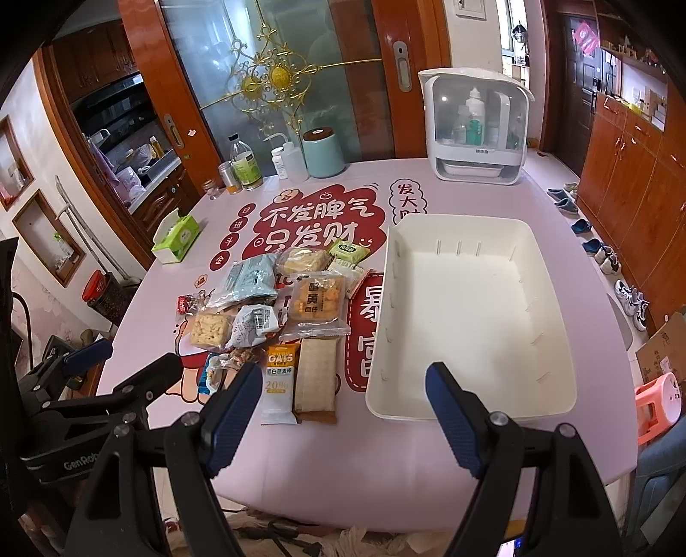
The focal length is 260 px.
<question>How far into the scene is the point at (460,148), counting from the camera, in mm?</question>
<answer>496 mm</answer>
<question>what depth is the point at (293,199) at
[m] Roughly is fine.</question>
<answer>0.67 m</answer>
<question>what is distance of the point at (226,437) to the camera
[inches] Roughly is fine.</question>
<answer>3 in</answer>
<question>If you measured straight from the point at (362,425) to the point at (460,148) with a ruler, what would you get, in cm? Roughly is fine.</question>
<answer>59 cm</answer>
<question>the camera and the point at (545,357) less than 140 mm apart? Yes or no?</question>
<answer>No</answer>
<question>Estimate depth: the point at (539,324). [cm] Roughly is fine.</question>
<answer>30 cm</answer>
